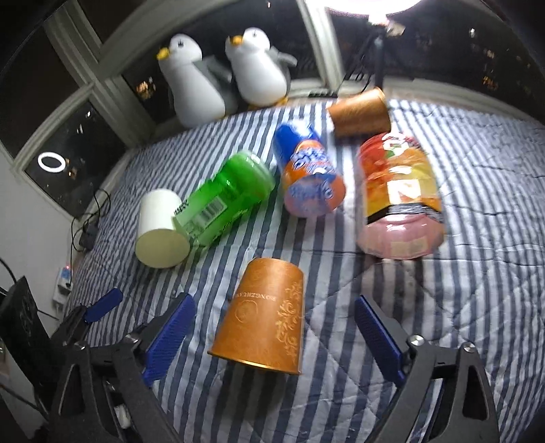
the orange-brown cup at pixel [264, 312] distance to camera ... 136 mm
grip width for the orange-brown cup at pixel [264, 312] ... 57 mm
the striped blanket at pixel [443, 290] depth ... 145 mm
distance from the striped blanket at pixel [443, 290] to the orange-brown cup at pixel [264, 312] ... 166 mm
